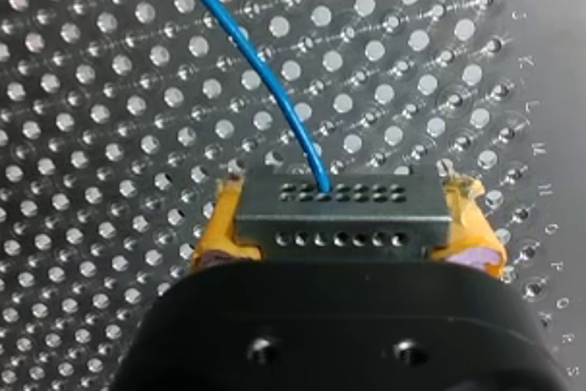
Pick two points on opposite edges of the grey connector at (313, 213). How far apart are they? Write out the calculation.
Real size ≈ 4.3 cm
Opposite edges: (234, 213), (449, 213)
Size in pixels = 449 - 234 = 215 px
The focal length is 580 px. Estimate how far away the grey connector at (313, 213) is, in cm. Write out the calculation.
Depth = focal length × real size / size in pixels = 580 × 4.3 / 215 = 11.6 cm
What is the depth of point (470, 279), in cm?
8.6
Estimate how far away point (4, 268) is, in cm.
33.0
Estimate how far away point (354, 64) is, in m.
0.265
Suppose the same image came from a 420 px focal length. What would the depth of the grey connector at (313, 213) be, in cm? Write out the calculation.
Depth = focal length × real size / size in pixels = 420 × 4.3 / 215 = 8.4 cm
